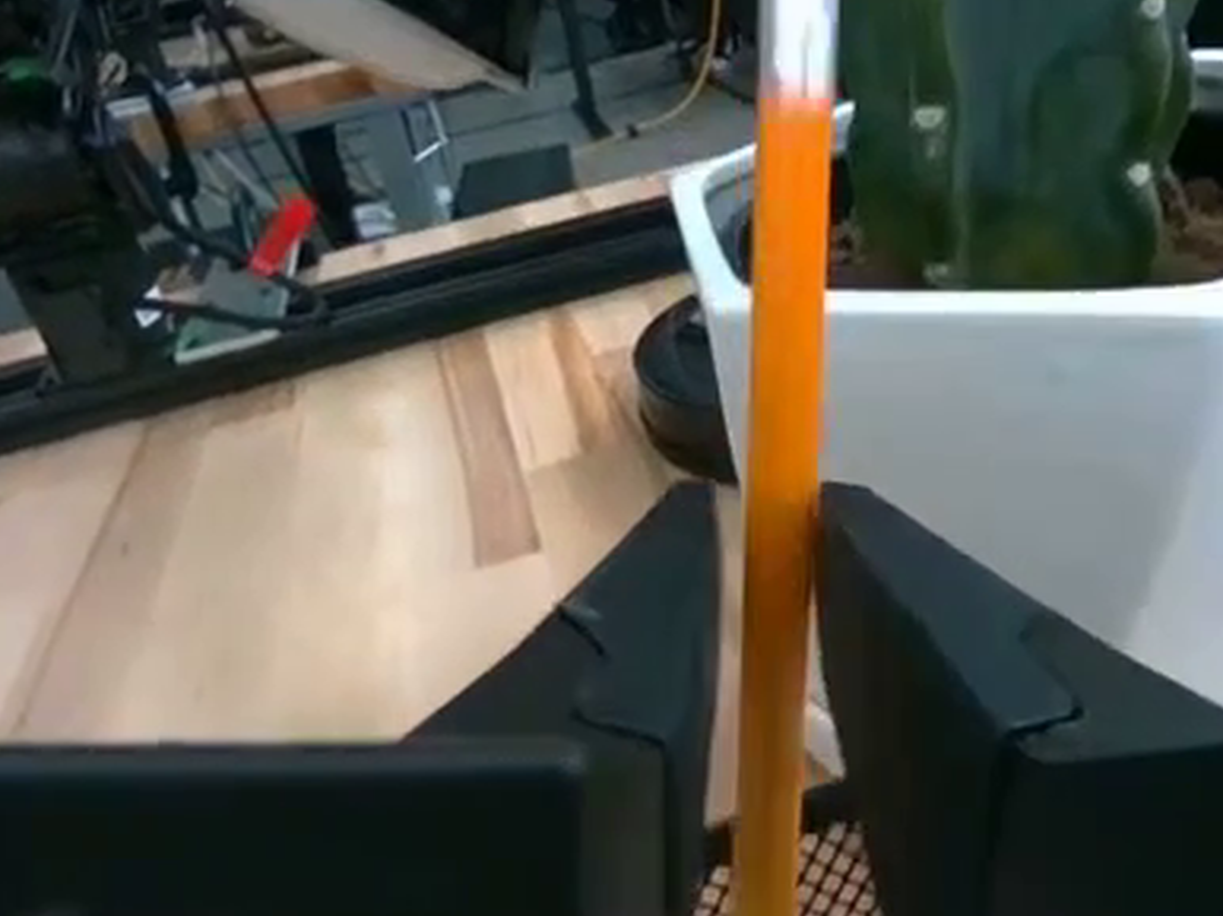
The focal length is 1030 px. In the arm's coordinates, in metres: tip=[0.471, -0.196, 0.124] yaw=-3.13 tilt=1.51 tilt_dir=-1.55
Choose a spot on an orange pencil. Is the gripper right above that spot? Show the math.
Orange pencil: at (784, 270)
Going straight down, the gripper lands at: (784, 531)
Gap right in the picture ≈ 0.004 m
Gap up in the picture ≈ 0.000 m
Picture right, in the arm's axes = (cos(yaw), sin(yaw)) = (cos(-3.13), sin(-3.13)) = (-1.000, -0.012)
Picture up, in the arm's axes = (-sin(yaw), cos(yaw)) = (0.012, -1.000)
Move = gap right * picture right + gap up * picture up = 0.004 * (-1.000, -0.012) + 0.000 * (0.012, -1.000) = (-0.004, 0.000) m
Target = tip + move = (0.471, -0.196) + (-0.004, 0.000) = (0.467, -0.196) m
Distance to move = sqrt((-0.004)^2 + 0.000^2) = 0.004 m
Lined up (within 0.02 m)? 0.004 < 0.02, so yes
